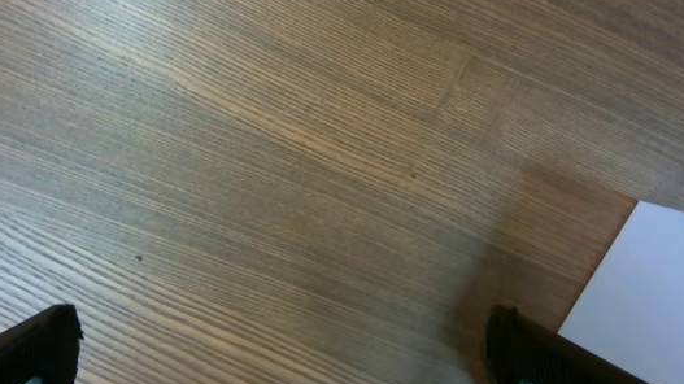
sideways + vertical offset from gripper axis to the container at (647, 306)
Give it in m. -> 0.252 to the right / 0.136 down
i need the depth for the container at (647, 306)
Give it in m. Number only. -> 0.290
